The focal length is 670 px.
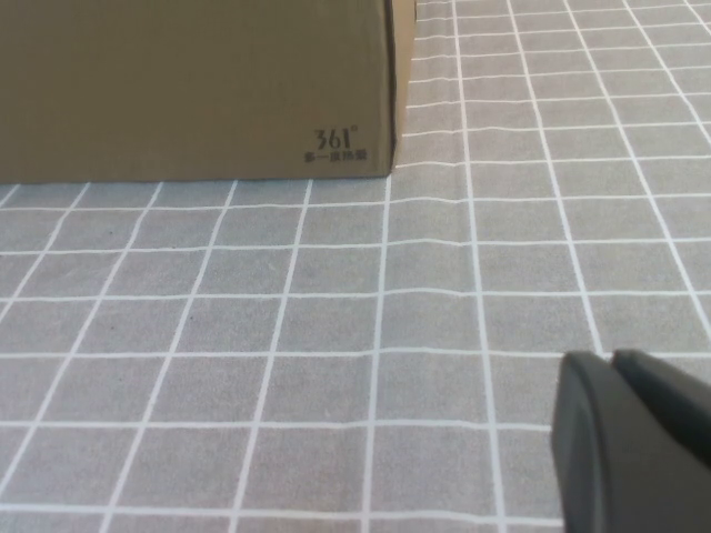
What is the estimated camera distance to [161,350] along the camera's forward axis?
31.3 cm

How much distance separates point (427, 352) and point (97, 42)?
23.8cm

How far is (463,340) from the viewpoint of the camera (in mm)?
301

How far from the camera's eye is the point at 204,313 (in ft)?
1.080

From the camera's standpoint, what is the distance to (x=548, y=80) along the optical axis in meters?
0.482

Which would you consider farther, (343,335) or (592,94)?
(592,94)

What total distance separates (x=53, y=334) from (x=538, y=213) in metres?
0.258

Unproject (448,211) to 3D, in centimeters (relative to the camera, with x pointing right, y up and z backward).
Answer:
(5.8, 3.5, -37.5)

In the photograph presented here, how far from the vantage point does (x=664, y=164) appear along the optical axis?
1.287 feet

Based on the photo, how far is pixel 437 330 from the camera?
0.307 m

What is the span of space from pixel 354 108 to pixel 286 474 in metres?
0.209

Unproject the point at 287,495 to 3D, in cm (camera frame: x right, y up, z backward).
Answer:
(-2.2, -8.3, -25.1)

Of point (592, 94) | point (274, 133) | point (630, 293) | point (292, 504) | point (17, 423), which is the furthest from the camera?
point (592, 94)

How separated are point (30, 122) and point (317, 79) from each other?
0.174m

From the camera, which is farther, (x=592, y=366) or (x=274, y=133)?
(x=274, y=133)

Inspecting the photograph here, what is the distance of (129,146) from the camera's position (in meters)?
0.403

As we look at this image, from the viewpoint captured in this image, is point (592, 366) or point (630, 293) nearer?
point (592, 366)

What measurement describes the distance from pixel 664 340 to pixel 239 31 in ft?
0.832

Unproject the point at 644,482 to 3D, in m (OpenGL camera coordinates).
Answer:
(0.029, -0.020, -0.066)

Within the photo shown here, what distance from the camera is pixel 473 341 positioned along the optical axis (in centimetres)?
30.0

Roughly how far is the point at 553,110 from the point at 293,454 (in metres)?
0.304

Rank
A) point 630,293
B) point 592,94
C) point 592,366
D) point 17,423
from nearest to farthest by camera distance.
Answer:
point 592,366 → point 17,423 → point 630,293 → point 592,94

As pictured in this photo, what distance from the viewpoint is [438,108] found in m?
0.465
